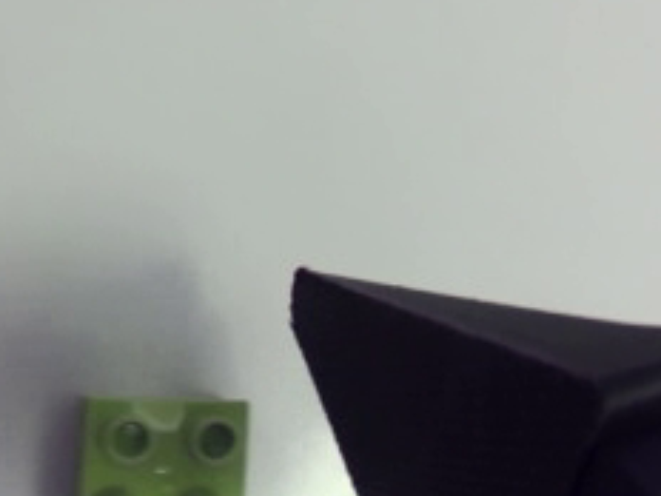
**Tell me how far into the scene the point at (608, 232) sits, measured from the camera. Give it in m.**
About 0.200 m

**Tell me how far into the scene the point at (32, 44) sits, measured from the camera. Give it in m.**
About 0.140 m

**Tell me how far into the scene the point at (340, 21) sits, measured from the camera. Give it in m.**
About 0.176 m

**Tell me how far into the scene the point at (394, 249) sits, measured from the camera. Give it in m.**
About 0.166 m

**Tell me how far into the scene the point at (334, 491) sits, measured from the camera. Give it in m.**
About 0.147 m

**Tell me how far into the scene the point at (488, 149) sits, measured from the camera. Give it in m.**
About 0.186 m

